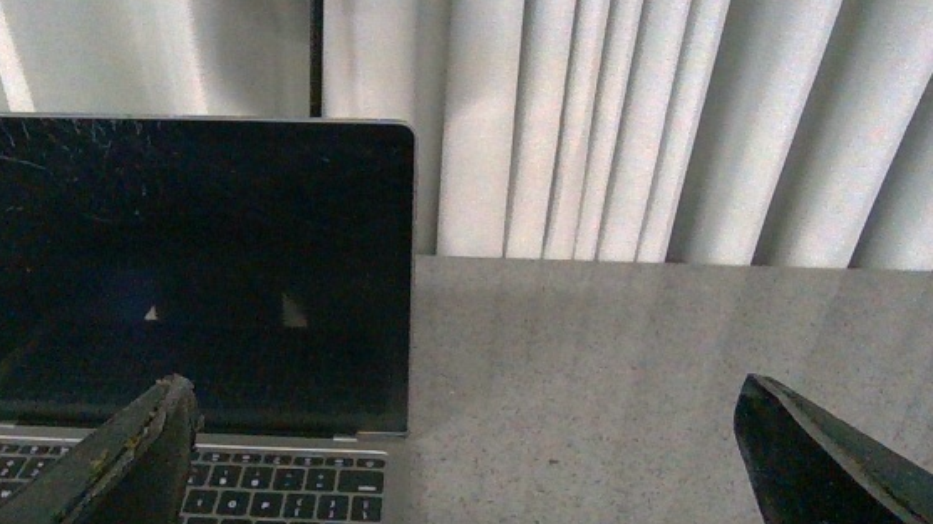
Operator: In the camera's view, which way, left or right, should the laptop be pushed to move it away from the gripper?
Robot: left
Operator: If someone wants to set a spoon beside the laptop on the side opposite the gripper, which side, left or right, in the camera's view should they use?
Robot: left
